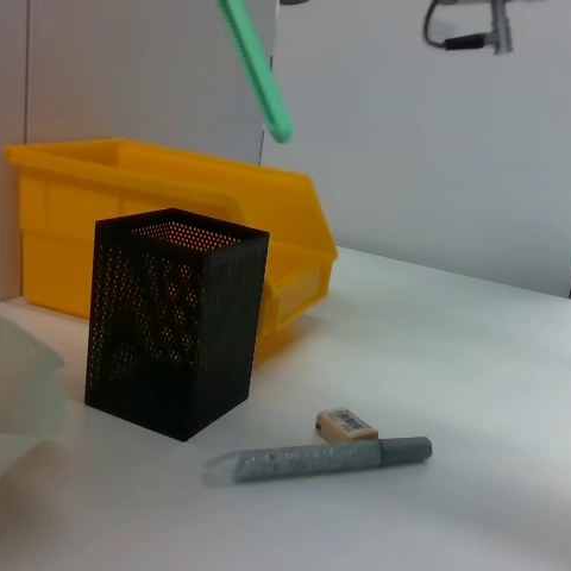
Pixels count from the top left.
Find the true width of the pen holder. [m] 0.097 meters
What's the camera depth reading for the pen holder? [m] 0.380 meters
